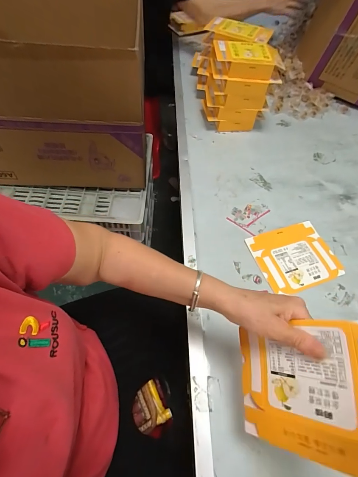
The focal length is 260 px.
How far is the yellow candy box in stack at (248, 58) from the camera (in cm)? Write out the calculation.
Edges: (211, 57), (277, 62)
True span ≈ 16.4 cm
Apparent span = sqrt((277 - 211)^2 + (62 - 57)^2) = 66 px
Distance = focal length * true span / apparent span = 260 * 16.4 / 66 = 64.6 cm
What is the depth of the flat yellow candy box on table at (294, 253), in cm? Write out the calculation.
Edges: (260, 270), (327, 245)
True span ≈ 15.1 cm
Apparent span = sqrt((327 - 260)^2 + (270 - 245)^2) = 72 px
Distance = focal length * true span / apparent span = 260 * 15.1 / 72 = 54.5 cm
